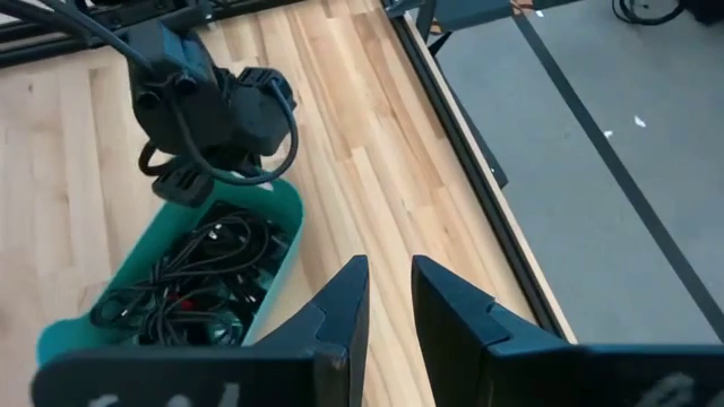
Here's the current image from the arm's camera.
In which direction and by how much should the end effector translate sideways to align with the teal tub at (x=287, y=221)?
A) right: 11 cm
B) left: 11 cm
B) left: 11 cm
Would the gripper still be short of the teal tub at (x=287, y=221) after advancing 89 cm in the direction it points?
A) No
B) Yes
A) No
